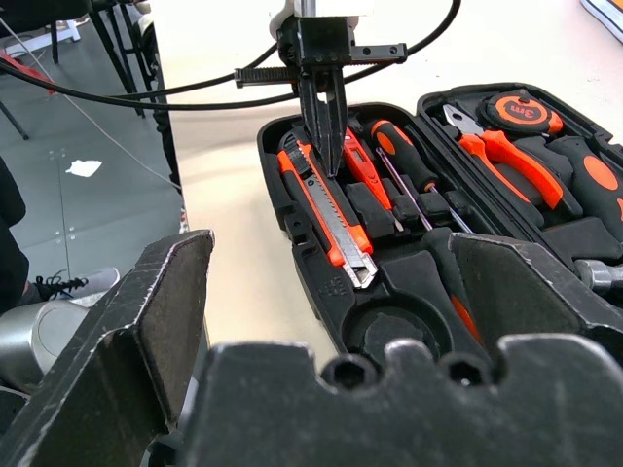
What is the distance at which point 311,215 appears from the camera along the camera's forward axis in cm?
26.6

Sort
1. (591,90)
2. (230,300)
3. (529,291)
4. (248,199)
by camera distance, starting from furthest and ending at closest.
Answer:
(591,90), (248,199), (230,300), (529,291)

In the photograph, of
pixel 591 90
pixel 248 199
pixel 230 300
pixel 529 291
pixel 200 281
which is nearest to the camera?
pixel 529 291

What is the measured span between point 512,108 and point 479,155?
8.2 centimetres

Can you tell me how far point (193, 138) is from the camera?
35.6 centimetres

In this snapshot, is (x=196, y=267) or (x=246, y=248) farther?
(x=246, y=248)

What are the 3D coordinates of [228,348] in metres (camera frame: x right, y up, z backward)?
(-0.011, -0.015, -0.051)

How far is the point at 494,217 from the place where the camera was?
26.0cm

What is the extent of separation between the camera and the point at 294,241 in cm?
24.5

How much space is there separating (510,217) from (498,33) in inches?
15.91

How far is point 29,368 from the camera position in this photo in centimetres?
32.4

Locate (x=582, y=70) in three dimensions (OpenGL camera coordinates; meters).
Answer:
(0.327, 0.193, -0.464)

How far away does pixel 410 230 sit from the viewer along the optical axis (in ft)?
0.878

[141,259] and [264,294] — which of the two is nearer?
[141,259]

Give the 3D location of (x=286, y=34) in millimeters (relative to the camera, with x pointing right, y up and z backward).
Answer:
(-16, 134, -262)

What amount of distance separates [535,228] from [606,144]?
131mm

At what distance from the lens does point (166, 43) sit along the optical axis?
0.490 meters

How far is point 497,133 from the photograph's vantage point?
31.7 cm

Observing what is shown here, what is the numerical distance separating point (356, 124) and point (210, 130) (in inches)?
5.39

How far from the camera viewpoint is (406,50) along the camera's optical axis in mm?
285

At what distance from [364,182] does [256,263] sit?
0.100 metres

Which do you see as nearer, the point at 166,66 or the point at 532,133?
the point at 532,133
